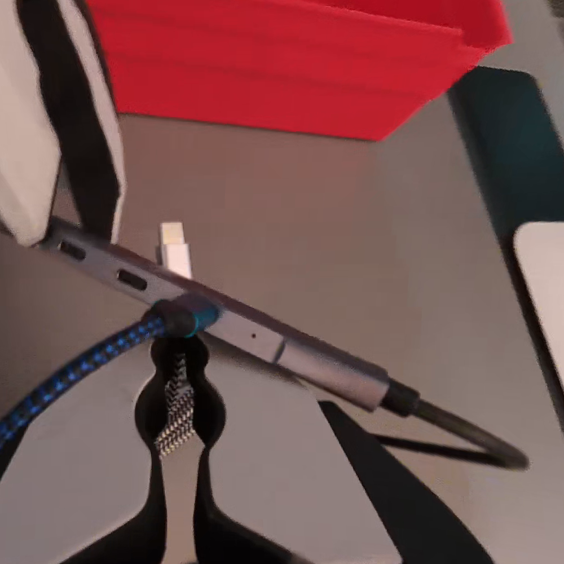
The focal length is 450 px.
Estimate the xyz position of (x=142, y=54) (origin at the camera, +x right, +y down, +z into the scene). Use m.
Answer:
(-0.083, -0.127, 0.272)

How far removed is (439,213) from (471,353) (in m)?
0.116

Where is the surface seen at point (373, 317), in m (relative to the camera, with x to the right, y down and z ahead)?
(0.060, 0.029, 0.340)

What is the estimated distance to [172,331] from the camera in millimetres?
95

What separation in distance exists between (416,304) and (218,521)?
0.314 meters

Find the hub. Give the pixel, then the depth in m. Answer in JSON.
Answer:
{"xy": [143, 278], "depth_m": 0.108}

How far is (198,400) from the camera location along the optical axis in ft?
0.330

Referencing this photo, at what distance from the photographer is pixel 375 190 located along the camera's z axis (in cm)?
39.0

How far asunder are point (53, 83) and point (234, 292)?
178 mm

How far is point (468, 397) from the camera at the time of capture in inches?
13.68

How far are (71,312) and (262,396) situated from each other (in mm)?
192

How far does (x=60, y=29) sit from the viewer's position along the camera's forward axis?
0.460 ft

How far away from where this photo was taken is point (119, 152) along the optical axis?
0.485 feet

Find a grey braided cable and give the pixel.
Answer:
(175,401)

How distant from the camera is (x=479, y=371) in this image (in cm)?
36.1

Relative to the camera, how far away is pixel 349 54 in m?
0.308

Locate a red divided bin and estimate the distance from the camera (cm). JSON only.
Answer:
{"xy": [260, 14], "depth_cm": 26.5}
